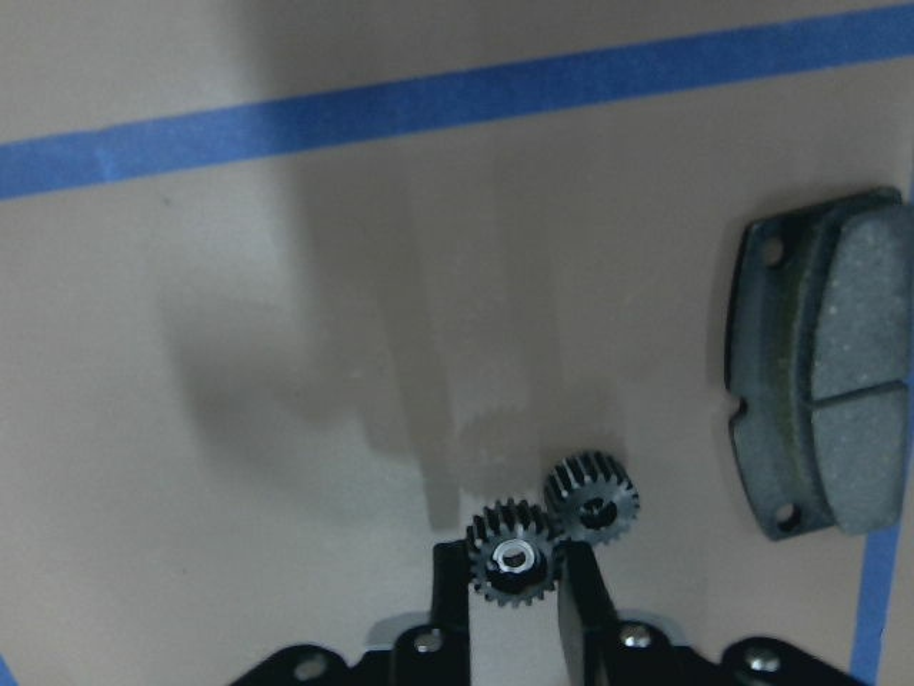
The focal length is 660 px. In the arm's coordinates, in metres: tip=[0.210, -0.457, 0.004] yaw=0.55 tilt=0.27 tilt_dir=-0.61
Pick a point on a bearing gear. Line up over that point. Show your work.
Bearing gear: pixel (591, 493)
Going straight down, the gripper lands at: (512, 583)
Offset right in the picture: about 0.019 m
Offset up in the picture: about 0.022 m
Picture right, in the arm's axes = (cos(yaw), sin(yaw)) = (cos(0.55), sin(0.55)) = (0.853, 0.523)
Picture up, in the arm's axes = (-sin(yaw), cos(yaw)) = (-0.523, 0.853)
Move = offset right * picture right + offset up * picture up = 0.019 * (0.853, 0.523) + 0.022 * (-0.523, 0.853) = (0.005, 0.029) m
New position = tip + move = (0.210, -0.457) + (0.005, 0.029) = (0.215, -0.428) m
Length of the move = sqrt(0.005^2 + 0.029^2) = 0.029 m
Lined up before the move (within 0.02 m)? 0.029 >= 0.02, so no
